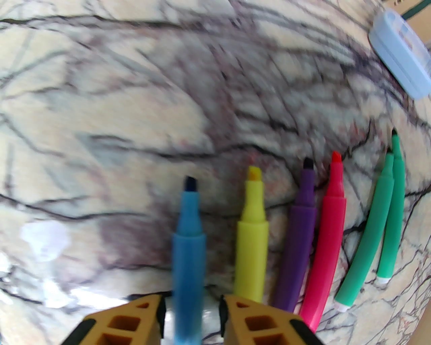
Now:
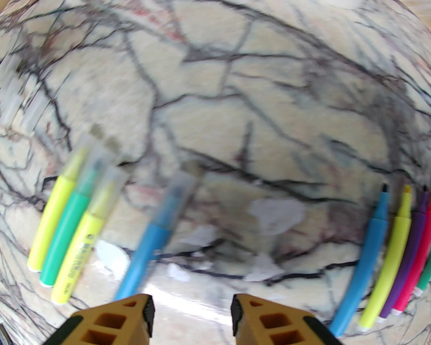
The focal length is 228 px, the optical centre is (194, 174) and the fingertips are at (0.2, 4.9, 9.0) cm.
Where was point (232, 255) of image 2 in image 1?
[26, 281]
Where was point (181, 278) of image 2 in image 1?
[7, 301]
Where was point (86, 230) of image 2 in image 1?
out of view
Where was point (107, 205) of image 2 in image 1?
out of view
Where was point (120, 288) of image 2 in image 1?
out of view
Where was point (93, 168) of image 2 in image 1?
out of view
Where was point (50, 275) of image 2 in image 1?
out of view
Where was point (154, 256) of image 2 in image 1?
out of view
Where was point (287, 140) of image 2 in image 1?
[40, 154]
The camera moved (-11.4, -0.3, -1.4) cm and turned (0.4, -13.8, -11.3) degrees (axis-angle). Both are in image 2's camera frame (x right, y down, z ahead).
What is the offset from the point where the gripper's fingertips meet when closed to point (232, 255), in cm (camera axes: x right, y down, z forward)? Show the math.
Same point in image 1: (26, 281)
Lens distortion: too large to triangulate
Depth by eye ≈ 13.5 cm
Right of the camera ≈ 2.4 cm
Down from the camera ≈ 5.1 cm
From the fingertips = (right, down, depth) - fingertips = (2.4, 5.1, 13.5) - (0.2, 4.9, 9.0) = (2.2, 0.2, 4.5) cm
Between the fingers? no
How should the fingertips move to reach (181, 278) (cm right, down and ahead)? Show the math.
Same point in image 1: (7, 301)
Lens distortion: too large to triangulate
Depth by eye ≈ 13.8 cm
Right of the camera ≈ -0.8 cm
Down from the camera ≈ 6.8 cm
From the fingertips = (right, down, depth) - fingertips = (-0.8, 6.8, 13.8) - (0.2, 4.9, 9.0) = (-1.0, 1.9, 4.8) cm
Between the fingers? no
